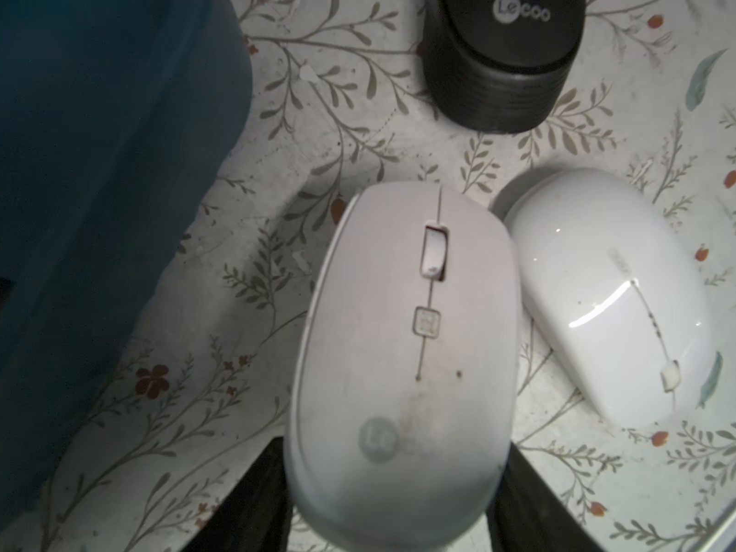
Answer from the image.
Find a glossy white mouse. Give the pixel, then the depth in centimetres.
(613, 296), 10.5 cm
From where this photo was taken, how far away is the surface at (551, 209) in centimetres?
11.2
Where along the depth axis is the surface at (491, 43), counting from the camera in centimetres?
10.3
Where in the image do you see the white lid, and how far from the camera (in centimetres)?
white lid not visible
